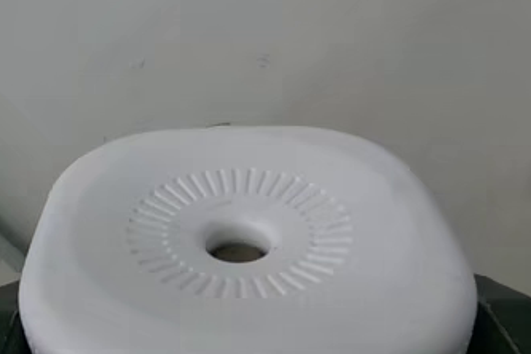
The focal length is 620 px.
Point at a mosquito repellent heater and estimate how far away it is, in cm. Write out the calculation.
Location: (249, 297)
Endpoints: (34, 351), (463, 351)
Size in pixels = 463 − 34 = 429 px
Real size ≈ 4.8 cm
Depth = focal length × real size ÷ size in pixels = 620 × 4.8 ÷ 429 = 6.9 cm
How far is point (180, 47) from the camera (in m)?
0.180
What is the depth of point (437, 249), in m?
0.078
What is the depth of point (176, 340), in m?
0.066
